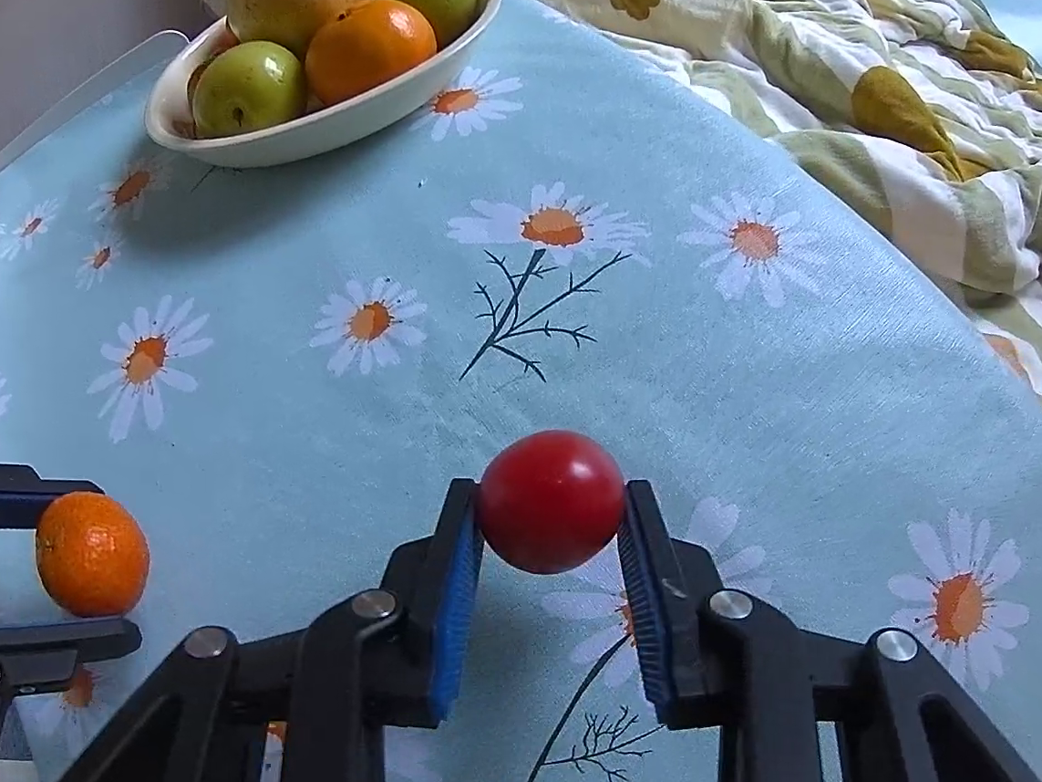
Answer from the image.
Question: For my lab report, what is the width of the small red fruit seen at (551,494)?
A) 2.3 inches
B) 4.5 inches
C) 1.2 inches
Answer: C

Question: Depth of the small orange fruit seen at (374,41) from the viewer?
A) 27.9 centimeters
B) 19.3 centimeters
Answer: B

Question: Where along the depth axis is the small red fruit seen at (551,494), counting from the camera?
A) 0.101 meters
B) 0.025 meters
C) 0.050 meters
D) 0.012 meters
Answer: A

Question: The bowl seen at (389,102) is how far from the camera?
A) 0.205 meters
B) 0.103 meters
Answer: A

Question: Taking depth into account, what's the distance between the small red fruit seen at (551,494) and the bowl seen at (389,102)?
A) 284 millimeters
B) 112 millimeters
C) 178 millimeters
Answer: C

